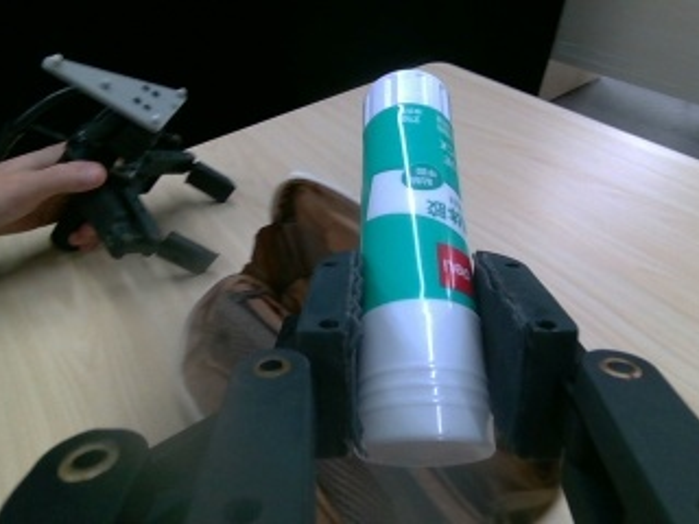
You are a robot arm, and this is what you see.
In the comparison between the glue stick at (411, 219) and the surface at (7, 450), the closer to the camera is the glue stick at (411, 219).
Looking at the surface at (416, 439) and the surface at (440, 143), the camera sits closer to the surface at (416, 439).
The distance from the camera to the surface at (291, 136) is 0.532 m.
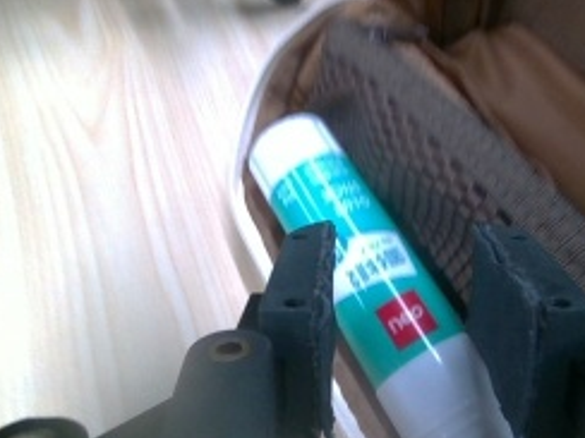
In the comparison between the surface at (463, 216) and the surface at (85, 65), the closer to the camera is the surface at (463, 216).
Looking at the surface at (236, 396) and the surface at (63, 300), the camera sits closer to the surface at (236, 396).
The distance from the camera to the surface at (437, 223) is 0.127 m.
